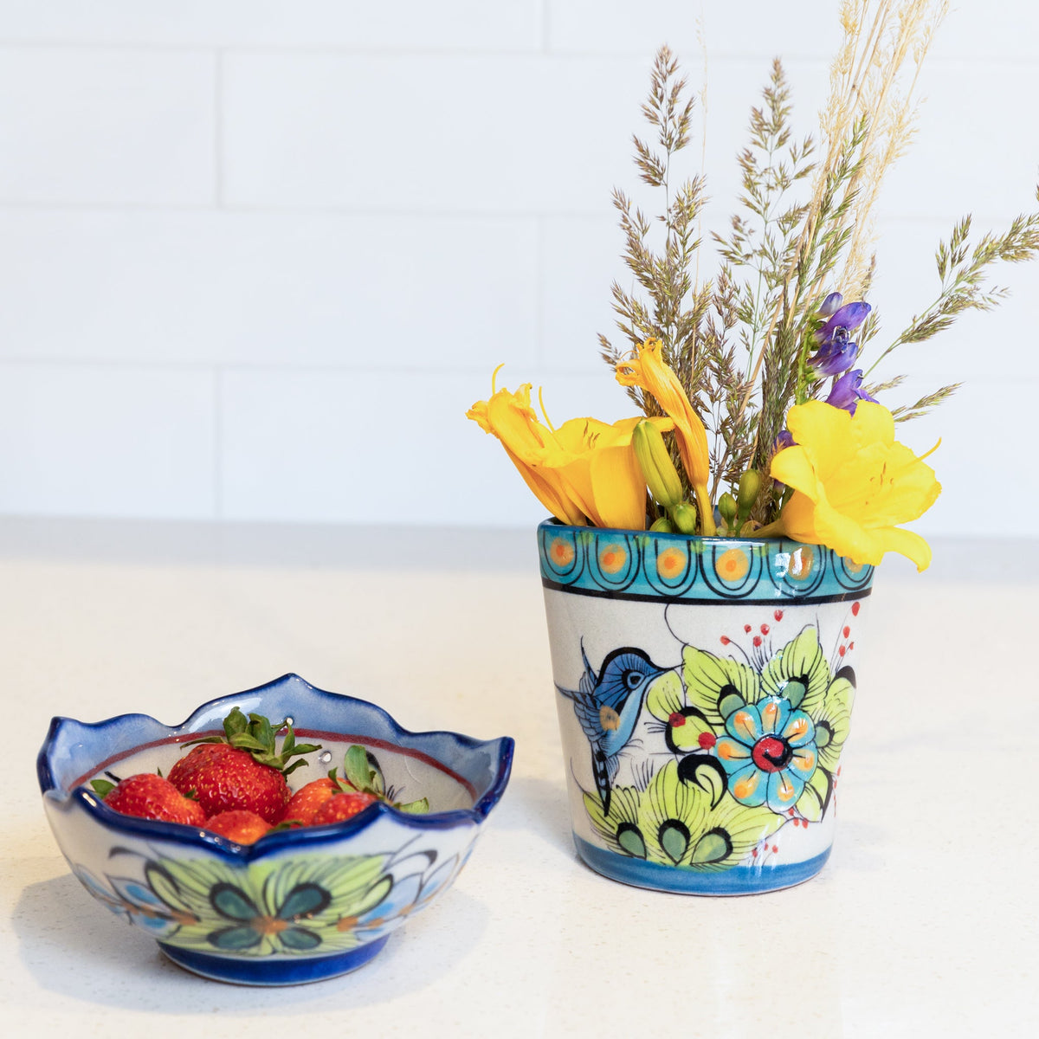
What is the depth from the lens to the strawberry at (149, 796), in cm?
41.6
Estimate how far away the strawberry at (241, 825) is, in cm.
41.1
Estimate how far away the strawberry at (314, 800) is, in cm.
43.8
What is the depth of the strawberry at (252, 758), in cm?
45.7
